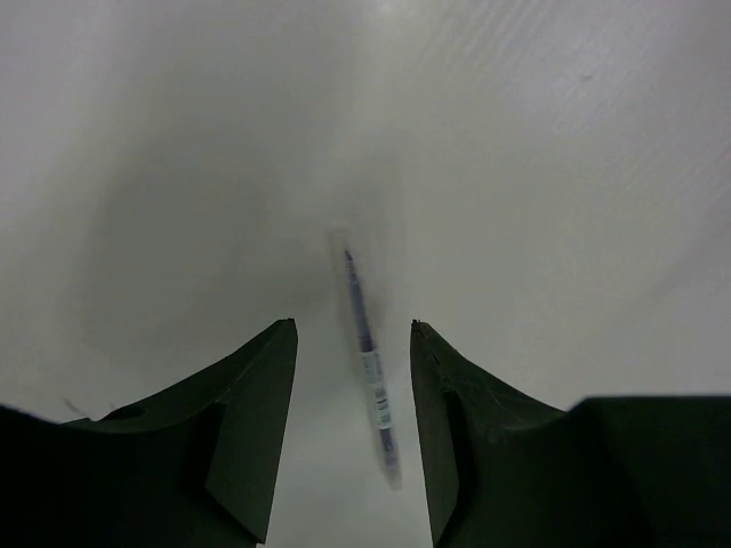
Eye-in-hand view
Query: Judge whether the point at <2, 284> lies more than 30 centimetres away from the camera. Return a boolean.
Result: False
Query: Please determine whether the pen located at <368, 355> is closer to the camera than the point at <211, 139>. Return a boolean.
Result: False
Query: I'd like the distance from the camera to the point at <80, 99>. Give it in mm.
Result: About 136 millimetres
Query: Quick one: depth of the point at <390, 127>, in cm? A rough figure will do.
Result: About 15 centimetres
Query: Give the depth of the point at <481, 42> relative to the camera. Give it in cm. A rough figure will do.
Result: About 14 centimetres
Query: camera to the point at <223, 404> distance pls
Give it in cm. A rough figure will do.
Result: About 8 centimetres
